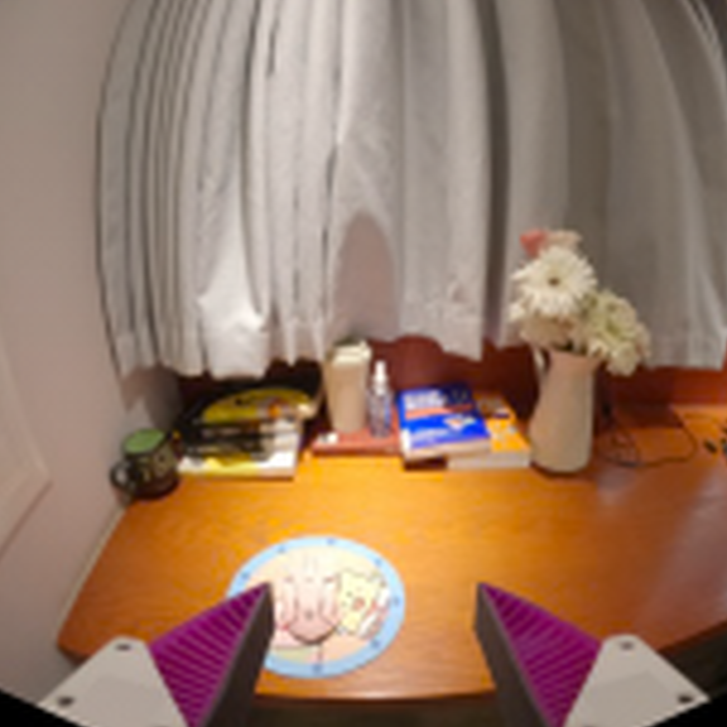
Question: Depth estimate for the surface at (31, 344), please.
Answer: The surface at (31, 344) sits about 16.4 inches away.

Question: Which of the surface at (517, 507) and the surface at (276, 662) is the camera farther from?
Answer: That's the surface at (517, 507).

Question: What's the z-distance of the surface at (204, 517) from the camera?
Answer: Somewhere near 23.3 inches.

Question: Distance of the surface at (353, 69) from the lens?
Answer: Close to 19.7 inches.

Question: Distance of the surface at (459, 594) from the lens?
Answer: Its depth is about 17.4 inches.

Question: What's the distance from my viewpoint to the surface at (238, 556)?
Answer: 20.3 inches, roughly.

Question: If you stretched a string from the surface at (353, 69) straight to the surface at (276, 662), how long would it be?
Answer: Around 30.2 inches, point to point.

